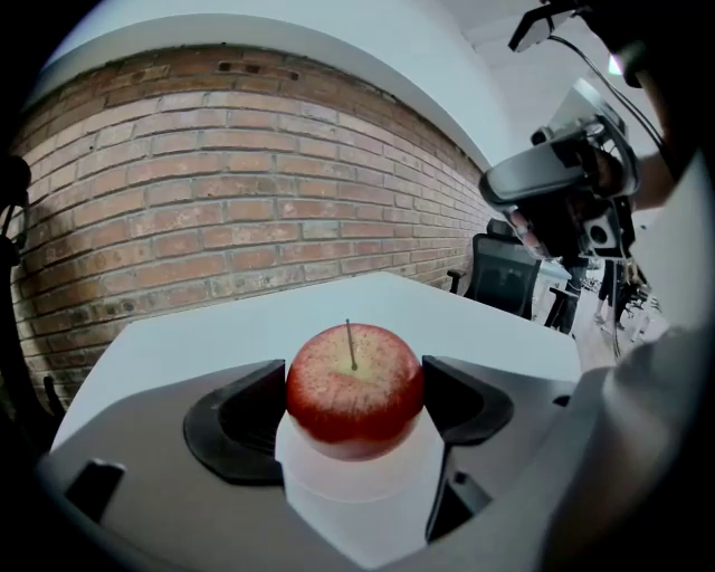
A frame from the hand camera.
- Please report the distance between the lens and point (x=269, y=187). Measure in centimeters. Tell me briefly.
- In this image, the depth of point (x=269, y=187) is roughly 34.6 cm.
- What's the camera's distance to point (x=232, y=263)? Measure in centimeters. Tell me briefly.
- Point (x=232, y=263) lies at roughly 34.2 cm from the camera.
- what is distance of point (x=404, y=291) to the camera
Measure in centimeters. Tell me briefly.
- Along the camera's viewing axis, point (x=404, y=291) is 45.1 cm out.
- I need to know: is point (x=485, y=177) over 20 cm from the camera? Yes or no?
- no
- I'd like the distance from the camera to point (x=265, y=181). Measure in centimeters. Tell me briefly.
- Relative to the camera, point (x=265, y=181) sits at a depth of 33.6 cm.
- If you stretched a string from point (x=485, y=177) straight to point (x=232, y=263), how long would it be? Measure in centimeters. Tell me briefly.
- A straight line from point (x=485, y=177) to point (x=232, y=263) would be 45.9 cm long.
